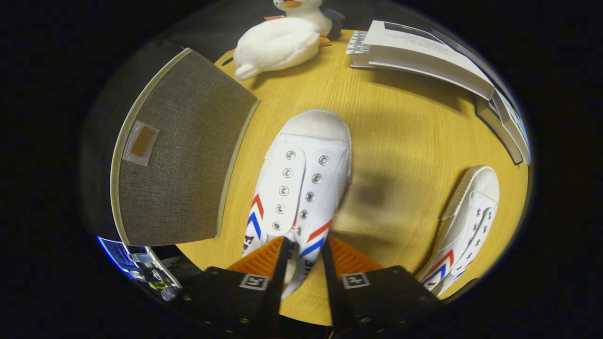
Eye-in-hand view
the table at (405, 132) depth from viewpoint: 15 centimetres
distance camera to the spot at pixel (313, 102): 20 centimetres
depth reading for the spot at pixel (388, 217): 15 centimetres
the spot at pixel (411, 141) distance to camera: 15 centimetres
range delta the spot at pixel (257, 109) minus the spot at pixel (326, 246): 11 centimetres
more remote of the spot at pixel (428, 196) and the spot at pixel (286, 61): The spot at pixel (286, 61)
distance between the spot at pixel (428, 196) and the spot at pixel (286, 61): 28 centimetres
